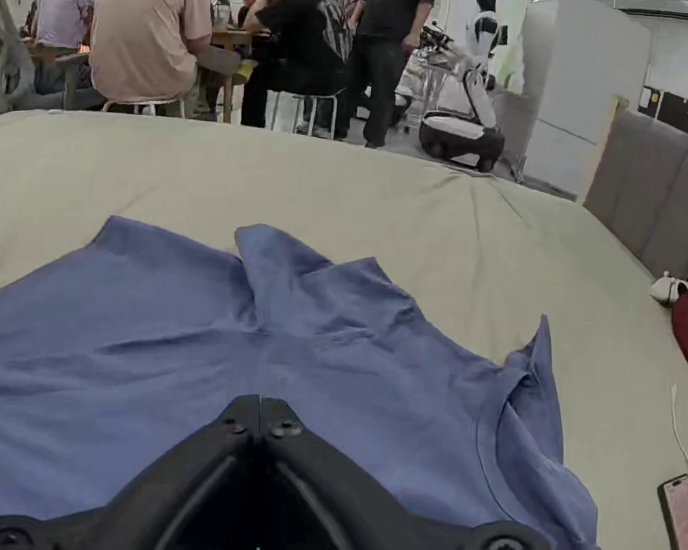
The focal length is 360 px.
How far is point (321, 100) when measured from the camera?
6.194 ft

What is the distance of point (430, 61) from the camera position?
316.6cm

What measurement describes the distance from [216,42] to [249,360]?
5.840 feet

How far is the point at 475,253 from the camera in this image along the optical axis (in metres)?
0.581

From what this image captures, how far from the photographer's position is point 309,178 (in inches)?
27.00

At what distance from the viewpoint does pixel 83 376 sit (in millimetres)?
235

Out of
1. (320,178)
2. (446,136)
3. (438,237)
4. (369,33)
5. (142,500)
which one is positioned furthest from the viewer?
(446,136)

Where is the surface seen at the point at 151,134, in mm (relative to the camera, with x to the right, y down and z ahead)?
(-466, -349, 744)

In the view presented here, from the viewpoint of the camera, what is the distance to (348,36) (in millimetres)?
1646

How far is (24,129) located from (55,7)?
97.8cm

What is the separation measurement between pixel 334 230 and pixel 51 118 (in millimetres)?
966

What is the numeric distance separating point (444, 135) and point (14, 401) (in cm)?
298.3

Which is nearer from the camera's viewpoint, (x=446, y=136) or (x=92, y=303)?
(x=92, y=303)

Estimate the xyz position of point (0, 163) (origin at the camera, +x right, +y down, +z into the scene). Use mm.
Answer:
(-712, -227, 483)

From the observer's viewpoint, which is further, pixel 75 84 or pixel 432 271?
pixel 75 84

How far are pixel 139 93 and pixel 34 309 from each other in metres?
1.207

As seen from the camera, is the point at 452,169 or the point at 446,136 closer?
the point at 452,169

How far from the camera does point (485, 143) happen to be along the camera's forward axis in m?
2.664

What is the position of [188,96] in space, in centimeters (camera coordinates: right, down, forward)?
(-70.8, -84.9, 143.5)

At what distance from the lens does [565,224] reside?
82.3 cm

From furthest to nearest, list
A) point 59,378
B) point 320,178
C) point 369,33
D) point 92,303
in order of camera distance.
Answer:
point 369,33 > point 320,178 > point 92,303 > point 59,378

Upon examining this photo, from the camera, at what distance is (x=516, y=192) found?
0.945 m

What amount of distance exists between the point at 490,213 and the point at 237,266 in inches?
22.99
